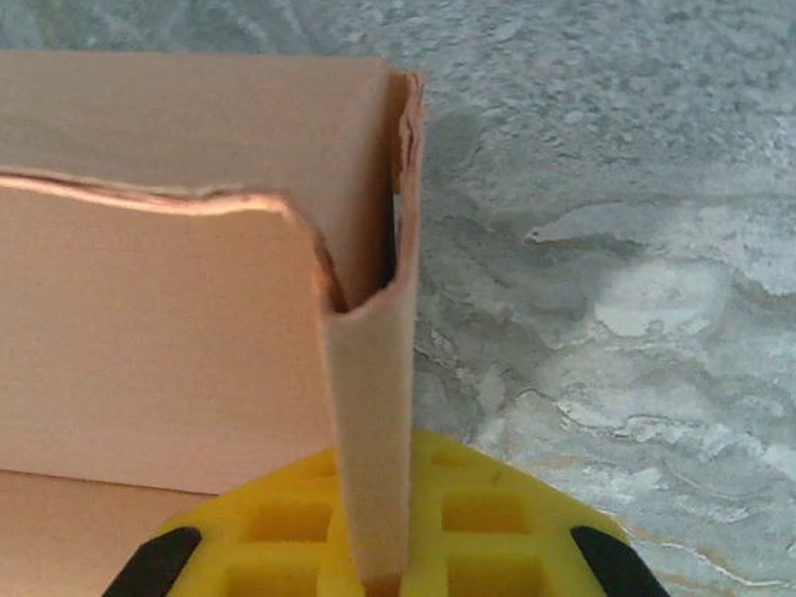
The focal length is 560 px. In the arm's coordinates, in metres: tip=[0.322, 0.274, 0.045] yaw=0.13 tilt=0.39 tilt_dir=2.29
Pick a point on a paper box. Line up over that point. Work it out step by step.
Paper box: pixel (133, 340)
Going straight down, the gripper lands at: (412, 403)
Gap right in the image ~ -0.048 m
Gap up in the image ~ 0.019 m
Image right, in the arm's axes = (cos(yaw), sin(yaw)) = (cos(0.13), sin(0.13)) = (0.992, 0.130)
Image up, in the arm's axes = (-sin(yaw), cos(yaw)) = (-0.130, 0.992)
Move = gap right * image right + gap up * image up = -0.048 * (0.992, 0.130) + 0.019 * (-0.130, 0.992) = (-0.050, 0.013) m
Goal = tip + move = (0.322, 0.274) + (-0.050, 0.013) = (0.272, 0.287) m
Distance to move = sqrt((-0.050)**2 + 0.013**2) = 0.052 m
Already lined up (within 0.02 m)? 0.052 >= 0.02, so no
